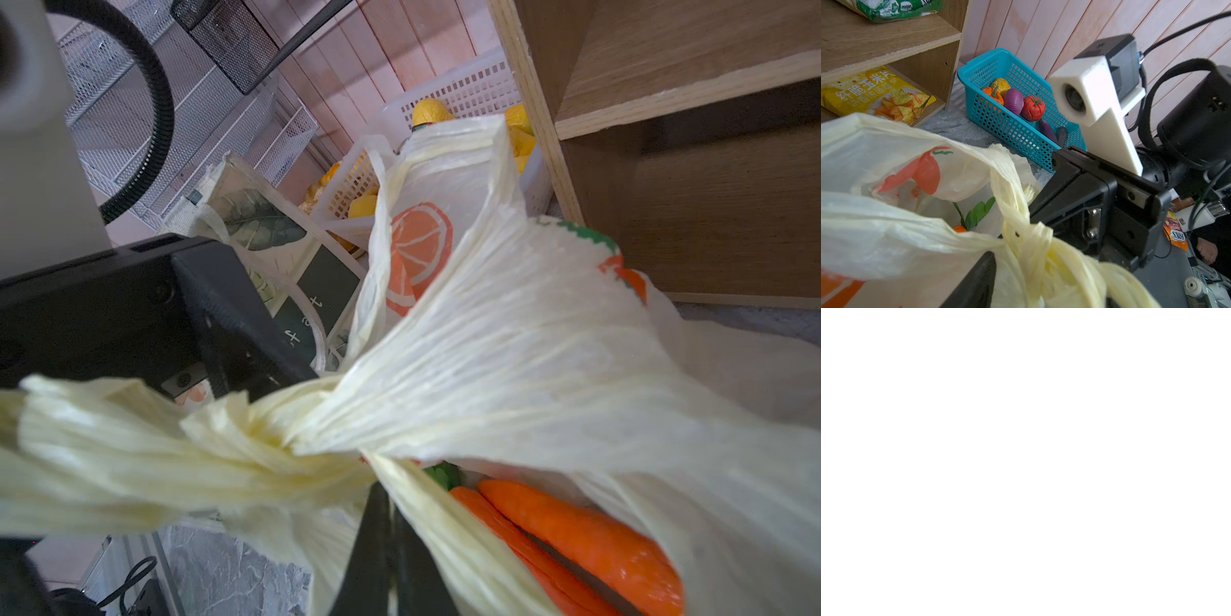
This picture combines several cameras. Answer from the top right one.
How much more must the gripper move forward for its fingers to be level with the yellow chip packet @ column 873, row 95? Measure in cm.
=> about 24.5 cm
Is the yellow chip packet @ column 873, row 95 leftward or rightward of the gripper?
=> left
